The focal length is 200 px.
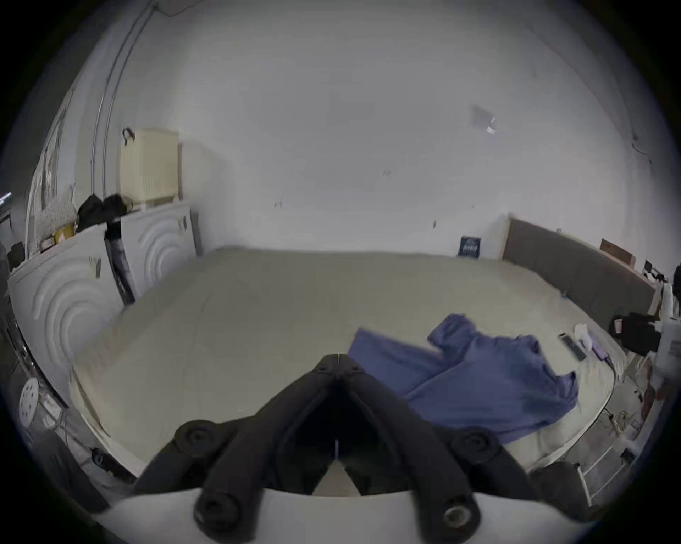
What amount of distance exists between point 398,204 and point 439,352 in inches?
36.55

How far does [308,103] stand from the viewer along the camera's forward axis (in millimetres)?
883

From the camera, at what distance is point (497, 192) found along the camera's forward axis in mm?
1055

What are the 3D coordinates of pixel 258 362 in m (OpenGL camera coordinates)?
(-0.181, -0.196, -0.389)

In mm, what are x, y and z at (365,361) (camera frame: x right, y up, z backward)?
(53, -193, -406)

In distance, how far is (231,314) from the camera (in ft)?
1.757

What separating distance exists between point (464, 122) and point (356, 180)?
0.839 m

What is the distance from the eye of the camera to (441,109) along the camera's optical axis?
0.867m

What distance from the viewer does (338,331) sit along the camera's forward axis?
50.2 centimetres

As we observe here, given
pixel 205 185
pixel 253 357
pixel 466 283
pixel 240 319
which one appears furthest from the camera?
pixel 205 185

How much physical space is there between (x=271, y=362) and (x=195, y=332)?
25.3 centimetres

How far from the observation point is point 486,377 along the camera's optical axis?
323mm

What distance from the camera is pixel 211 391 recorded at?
29.9cm

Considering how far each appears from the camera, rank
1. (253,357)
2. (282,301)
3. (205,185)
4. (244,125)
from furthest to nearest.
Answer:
(205,185), (244,125), (282,301), (253,357)

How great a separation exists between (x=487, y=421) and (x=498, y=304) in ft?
1.722

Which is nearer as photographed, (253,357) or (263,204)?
(253,357)

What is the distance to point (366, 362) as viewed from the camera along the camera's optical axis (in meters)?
0.406

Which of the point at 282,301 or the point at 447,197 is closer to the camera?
the point at 282,301

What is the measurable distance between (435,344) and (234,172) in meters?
1.352

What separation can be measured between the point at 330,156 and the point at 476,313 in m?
1.057

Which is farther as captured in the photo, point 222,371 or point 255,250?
point 255,250

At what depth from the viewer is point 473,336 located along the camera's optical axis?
17.13 inches

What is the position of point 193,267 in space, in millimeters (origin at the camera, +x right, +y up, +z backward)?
(-751, 26, -848)
